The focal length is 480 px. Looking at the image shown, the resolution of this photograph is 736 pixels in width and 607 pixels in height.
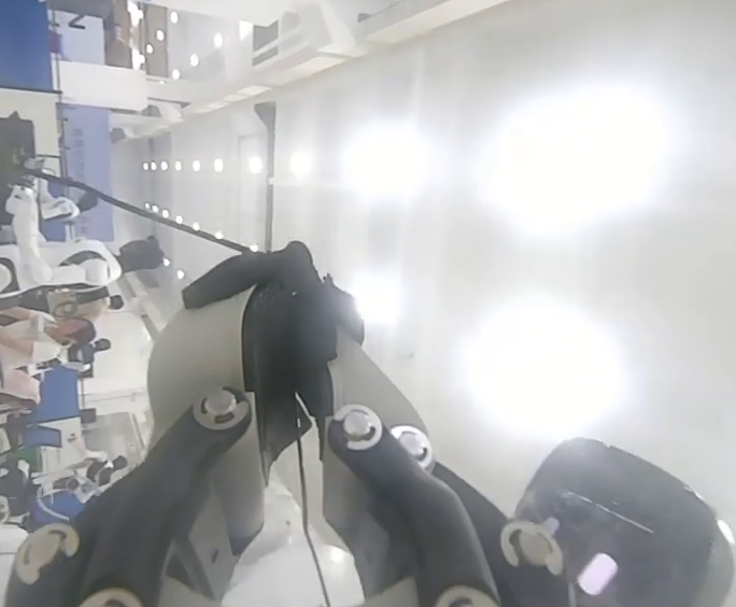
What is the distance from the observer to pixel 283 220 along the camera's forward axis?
22.793 ft

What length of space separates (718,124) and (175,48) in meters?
6.34

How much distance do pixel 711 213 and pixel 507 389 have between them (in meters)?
2.22

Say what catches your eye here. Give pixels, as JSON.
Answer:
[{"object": "zip tie", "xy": [144, 214]}]

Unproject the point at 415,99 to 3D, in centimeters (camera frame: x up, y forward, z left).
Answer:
(234.2, 564.9, -47.8)

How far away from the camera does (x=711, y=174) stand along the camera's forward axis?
4.03m

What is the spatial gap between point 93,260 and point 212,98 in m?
5.41

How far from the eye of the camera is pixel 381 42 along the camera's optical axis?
5.78 meters

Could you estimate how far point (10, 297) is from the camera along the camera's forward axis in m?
2.50

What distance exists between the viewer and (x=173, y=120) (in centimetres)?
680.8

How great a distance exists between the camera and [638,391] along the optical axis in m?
4.44

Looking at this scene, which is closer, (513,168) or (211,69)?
(513,168)

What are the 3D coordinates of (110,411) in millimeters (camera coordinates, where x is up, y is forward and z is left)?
(-1540, 6318, 3701)

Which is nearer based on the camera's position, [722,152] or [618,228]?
[722,152]

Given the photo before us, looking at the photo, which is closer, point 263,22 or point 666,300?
point 666,300

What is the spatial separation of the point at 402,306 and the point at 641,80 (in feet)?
9.98

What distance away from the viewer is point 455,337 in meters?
5.44

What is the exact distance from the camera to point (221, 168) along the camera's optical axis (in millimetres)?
7271
